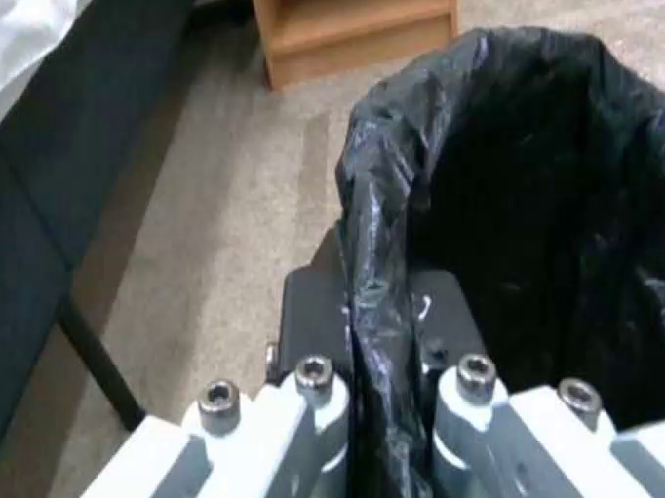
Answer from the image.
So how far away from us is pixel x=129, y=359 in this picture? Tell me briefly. It's 25.9 in away.
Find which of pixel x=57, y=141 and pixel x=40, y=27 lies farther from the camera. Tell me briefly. Pixel x=57, y=141 is further.
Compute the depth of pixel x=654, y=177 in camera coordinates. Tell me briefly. Somewhere near 7.5 in.
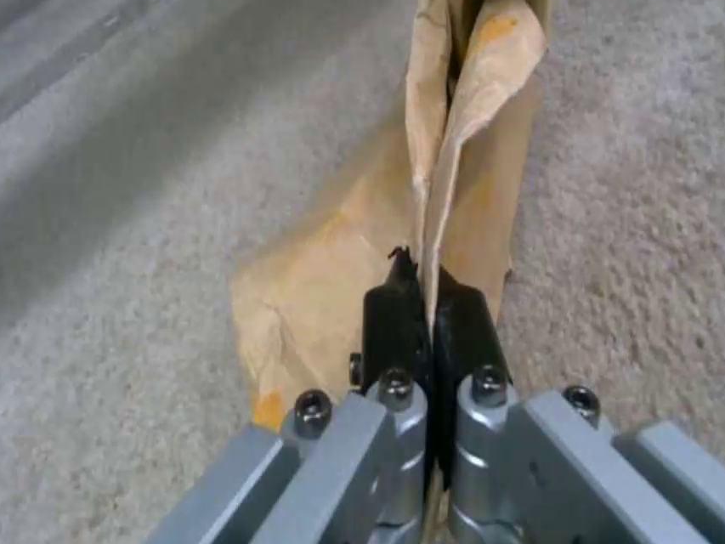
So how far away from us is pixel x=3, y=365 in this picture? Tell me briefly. It's 8.3 in away.
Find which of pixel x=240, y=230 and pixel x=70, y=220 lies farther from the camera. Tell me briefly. Pixel x=70, y=220 is further.
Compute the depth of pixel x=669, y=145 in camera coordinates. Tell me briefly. Somewhere near 6.3 in.
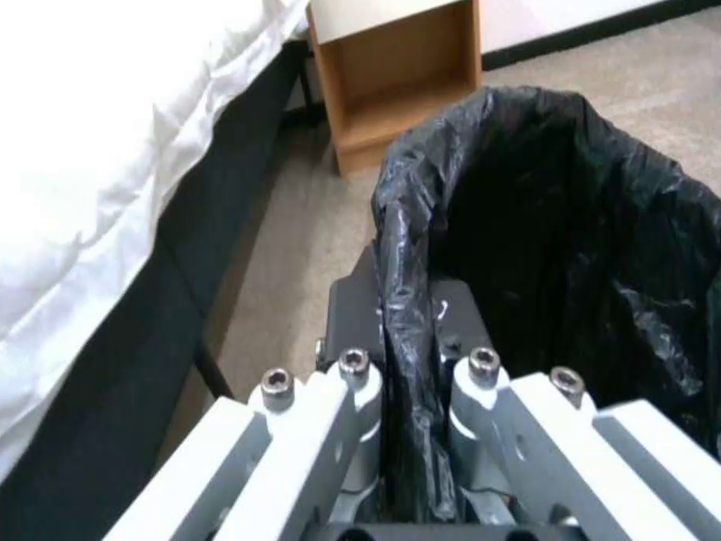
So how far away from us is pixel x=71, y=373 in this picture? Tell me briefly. It's 11.9 in away.
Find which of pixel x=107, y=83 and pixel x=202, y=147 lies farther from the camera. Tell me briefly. Pixel x=202, y=147 is further.
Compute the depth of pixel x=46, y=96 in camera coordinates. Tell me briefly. Somewhere near 10.0 in.
